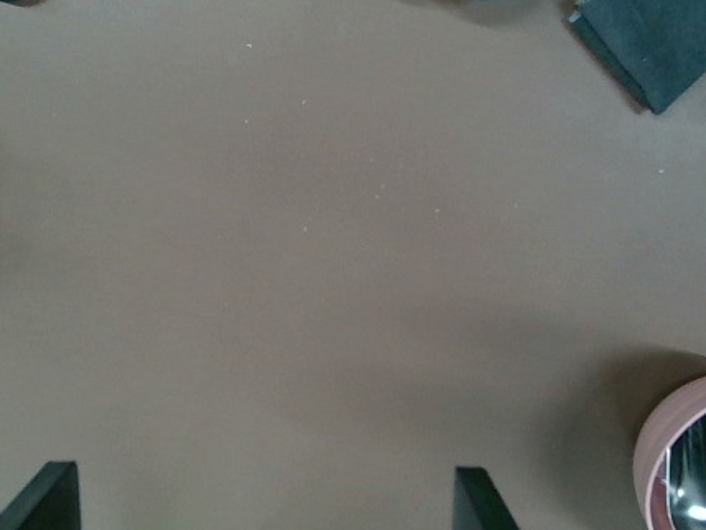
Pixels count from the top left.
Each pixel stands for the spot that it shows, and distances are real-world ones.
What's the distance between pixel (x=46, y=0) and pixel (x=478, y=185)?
402 millimetres.
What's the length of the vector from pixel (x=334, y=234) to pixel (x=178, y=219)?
142 millimetres.
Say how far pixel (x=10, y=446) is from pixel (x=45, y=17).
417 millimetres.
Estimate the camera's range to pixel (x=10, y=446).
623 millimetres.
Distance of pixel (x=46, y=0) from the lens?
514 millimetres.
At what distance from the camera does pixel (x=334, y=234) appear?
575 millimetres.
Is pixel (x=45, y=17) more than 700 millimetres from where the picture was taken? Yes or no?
No.
